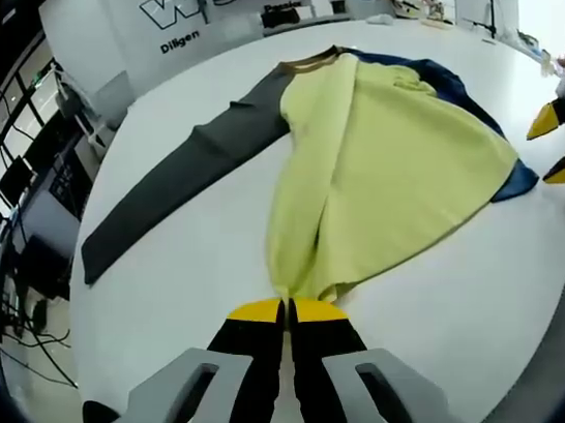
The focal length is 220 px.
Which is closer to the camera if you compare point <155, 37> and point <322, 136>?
Looks like point <322, 136>.
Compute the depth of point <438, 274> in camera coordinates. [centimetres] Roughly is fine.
Approximately 11 centimeters.
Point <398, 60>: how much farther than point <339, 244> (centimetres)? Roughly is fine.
Estimated 13 centimeters.
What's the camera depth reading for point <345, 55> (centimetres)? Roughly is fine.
31 centimeters or so.
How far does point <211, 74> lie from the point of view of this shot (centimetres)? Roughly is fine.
Estimated at 52 centimeters.
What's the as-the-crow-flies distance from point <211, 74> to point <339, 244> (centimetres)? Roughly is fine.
Best guess: 62 centimeters.
